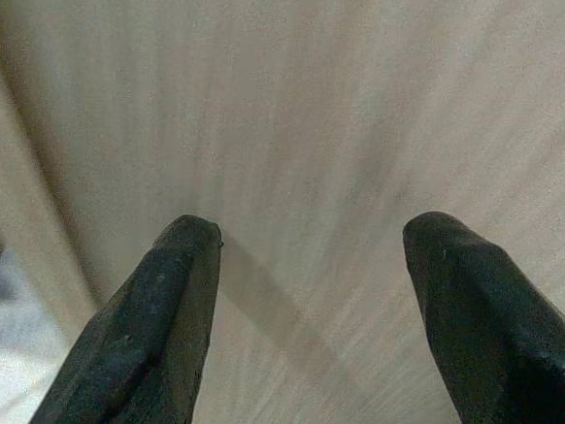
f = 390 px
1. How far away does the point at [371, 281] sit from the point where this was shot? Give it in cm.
It's 12.8 centimetres away.
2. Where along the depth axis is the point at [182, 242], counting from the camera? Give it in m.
Depth: 0.078 metres.
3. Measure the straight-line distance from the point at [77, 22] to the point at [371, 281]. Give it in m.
0.104 metres or so.
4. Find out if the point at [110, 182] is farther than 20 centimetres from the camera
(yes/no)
no
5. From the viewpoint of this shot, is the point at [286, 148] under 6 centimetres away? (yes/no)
no
